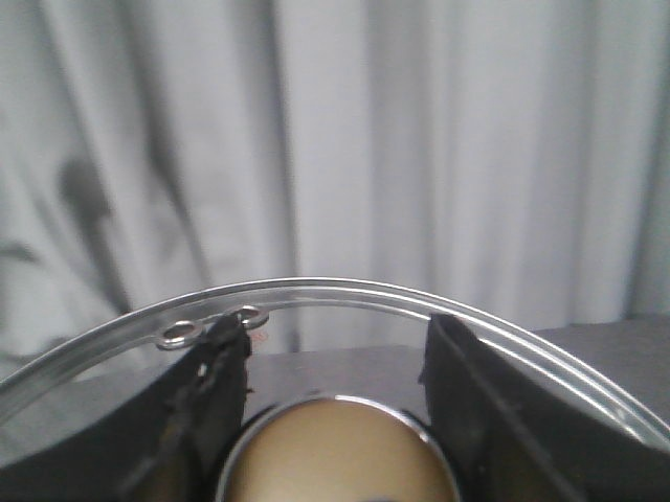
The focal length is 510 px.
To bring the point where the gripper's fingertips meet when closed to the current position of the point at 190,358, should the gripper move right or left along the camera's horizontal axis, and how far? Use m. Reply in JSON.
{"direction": "left", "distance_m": 0.025}

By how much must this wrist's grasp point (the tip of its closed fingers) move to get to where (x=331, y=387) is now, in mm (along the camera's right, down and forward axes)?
(-4, 135, 433)

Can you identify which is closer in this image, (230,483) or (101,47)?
(230,483)

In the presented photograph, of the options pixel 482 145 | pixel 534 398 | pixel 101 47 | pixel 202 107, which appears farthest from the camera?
pixel 482 145

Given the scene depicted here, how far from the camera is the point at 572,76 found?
48.0cm

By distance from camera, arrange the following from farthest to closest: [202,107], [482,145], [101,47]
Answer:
[482,145], [202,107], [101,47]

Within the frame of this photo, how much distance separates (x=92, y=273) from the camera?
0.53m

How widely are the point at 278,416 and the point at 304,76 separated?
1.319 ft

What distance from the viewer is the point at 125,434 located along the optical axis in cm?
6.6

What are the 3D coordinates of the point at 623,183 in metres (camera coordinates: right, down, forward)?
(0.306, -0.049, 0.555)

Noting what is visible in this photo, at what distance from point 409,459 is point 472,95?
1.495 ft

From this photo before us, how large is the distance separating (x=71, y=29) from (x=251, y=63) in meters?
0.14

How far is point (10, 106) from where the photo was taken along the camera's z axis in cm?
43.8

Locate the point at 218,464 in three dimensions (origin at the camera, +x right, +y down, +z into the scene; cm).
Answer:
(-2.1, 4.1, 9.1)

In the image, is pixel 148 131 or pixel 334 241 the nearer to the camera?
pixel 148 131

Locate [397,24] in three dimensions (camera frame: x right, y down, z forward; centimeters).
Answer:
(5.5, -18.3, 46.3)

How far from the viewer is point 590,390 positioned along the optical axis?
0.18m

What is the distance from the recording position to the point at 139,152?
1.529 ft

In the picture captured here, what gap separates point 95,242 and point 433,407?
19.07 inches

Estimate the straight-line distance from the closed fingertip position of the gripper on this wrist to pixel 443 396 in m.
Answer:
0.03

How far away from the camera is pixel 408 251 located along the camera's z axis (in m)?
0.56

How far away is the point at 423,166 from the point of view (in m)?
0.53

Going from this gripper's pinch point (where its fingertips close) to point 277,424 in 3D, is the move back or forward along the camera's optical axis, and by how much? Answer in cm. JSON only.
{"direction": "back", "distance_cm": 2.4}

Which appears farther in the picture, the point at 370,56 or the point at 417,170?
the point at 417,170

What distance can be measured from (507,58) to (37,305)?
52.2cm

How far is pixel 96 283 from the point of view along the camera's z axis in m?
0.54

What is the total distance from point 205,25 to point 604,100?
39.5cm
